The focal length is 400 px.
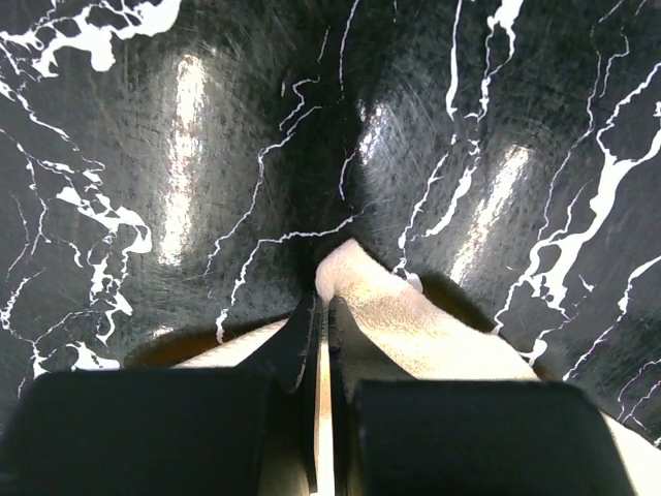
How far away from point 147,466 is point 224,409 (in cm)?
1.4

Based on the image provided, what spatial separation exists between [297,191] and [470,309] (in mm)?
85

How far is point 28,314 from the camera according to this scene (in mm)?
146

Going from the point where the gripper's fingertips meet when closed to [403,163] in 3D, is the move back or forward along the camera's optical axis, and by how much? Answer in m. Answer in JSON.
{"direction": "back", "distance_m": 0.022}

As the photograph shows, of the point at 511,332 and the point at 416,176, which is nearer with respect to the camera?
the point at 416,176

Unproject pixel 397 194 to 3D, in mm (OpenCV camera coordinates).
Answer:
(21, -19, 132)

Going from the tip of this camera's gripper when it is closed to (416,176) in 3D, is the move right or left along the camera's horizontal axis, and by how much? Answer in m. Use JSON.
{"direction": "right", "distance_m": 0.029}

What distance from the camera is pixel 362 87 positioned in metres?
0.114

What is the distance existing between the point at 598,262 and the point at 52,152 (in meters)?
0.191

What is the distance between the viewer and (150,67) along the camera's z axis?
10.7cm

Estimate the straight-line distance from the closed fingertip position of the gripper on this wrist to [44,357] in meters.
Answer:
0.114

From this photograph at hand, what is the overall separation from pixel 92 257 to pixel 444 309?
5.12 inches

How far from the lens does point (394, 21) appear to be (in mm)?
106

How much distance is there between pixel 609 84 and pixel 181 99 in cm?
12.5

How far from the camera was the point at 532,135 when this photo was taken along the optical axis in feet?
0.411

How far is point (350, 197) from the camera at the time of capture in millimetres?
132

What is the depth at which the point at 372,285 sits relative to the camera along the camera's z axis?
0.476ft

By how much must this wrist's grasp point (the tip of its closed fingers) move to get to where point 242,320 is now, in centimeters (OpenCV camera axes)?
(-3.3, 0.7, 0.6)

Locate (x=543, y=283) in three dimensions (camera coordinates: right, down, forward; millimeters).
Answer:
(83, 12, 157)

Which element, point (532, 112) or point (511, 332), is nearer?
point (532, 112)

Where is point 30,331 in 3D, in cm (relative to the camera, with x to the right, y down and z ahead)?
(-11.4, 3.0, 15.0)

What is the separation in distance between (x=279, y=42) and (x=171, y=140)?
0.042 metres

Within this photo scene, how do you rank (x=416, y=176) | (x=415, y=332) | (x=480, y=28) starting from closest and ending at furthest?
(x=480, y=28)
(x=416, y=176)
(x=415, y=332)

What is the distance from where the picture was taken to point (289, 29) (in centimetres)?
10.5

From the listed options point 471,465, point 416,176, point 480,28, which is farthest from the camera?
point 416,176

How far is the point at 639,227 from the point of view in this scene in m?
0.146

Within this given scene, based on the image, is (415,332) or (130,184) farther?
(415,332)
